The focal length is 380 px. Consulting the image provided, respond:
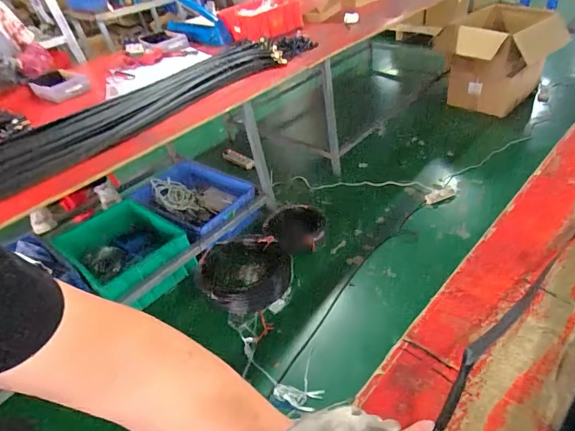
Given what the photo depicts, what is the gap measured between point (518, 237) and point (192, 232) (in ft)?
5.004

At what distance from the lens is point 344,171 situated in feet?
8.502

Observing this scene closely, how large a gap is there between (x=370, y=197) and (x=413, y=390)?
5.366 ft

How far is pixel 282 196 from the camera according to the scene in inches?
92.58

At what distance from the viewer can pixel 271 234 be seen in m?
1.921

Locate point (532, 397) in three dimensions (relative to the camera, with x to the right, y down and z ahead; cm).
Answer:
(35.4, 26.4, 49.1)

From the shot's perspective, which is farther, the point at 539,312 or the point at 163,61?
the point at 163,61

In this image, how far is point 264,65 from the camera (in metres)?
1.736

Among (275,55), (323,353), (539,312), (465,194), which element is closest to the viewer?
(539,312)

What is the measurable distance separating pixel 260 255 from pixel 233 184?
499 millimetres

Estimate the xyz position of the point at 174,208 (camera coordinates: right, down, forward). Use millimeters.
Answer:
(-616, -35, 2229)

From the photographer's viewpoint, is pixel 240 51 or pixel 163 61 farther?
pixel 163 61

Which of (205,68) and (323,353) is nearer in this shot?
(323,353)

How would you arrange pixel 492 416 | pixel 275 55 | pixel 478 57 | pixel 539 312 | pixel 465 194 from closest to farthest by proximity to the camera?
pixel 492 416 < pixel 539 312 < pixel 275 55 < pixel 465 194 < pixel 478 57

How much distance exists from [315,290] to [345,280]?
0.144 m

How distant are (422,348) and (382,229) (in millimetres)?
1395

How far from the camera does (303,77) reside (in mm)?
2719

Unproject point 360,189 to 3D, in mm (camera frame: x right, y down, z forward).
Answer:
(431, -152, 2177)

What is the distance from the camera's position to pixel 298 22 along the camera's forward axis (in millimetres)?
2112

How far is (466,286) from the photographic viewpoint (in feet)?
2.131

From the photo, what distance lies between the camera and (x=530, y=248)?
27.06 inches

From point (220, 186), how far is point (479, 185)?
1.446 m

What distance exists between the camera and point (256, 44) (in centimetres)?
185.3
